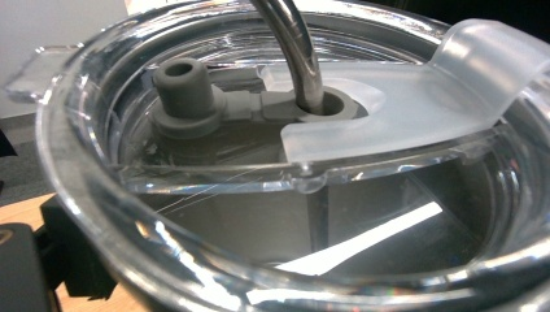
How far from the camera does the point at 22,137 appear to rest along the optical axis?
4.610ft

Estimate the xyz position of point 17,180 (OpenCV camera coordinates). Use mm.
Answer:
(-1105, 102, 1198)

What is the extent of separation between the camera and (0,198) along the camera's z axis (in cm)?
112.5

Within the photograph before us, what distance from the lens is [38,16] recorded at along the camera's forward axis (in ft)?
4.061

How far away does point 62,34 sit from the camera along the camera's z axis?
131.2 cm

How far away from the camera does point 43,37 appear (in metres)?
1.287

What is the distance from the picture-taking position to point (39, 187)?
1175 millimetres

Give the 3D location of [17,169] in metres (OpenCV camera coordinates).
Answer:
(-1.147, 0.059, 1.244)

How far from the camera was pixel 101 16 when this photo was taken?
4.386 feet

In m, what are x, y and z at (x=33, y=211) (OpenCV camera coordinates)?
(-0.321, 0.073, 0.370)

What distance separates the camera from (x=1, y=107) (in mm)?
1427

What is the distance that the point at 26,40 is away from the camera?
1.269m
